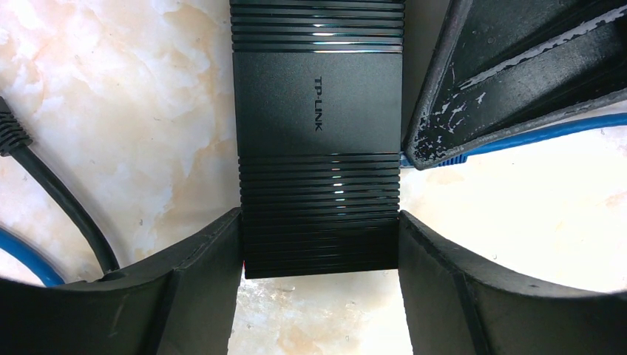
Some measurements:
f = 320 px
Query: Compute the depth of pixel (287, 91) in camera coordinates. [centimeters]
Result: about 12.0 cm
Query: How far from the camera would you say pixel (593, 132) is (centimeters)?
Result: about 16.7 cm
Query: which is deeper pixel (310, 273) or pixel (461, 319)
Result: pixel (310, 273)
Query: How far away from the viewer does pixel (531, 194) sit (centimeters)?
Result: about 17.0 cm
Query: camera to pixel (401, 133) distance pls
[centimeters]
Result: about 13.3 cm
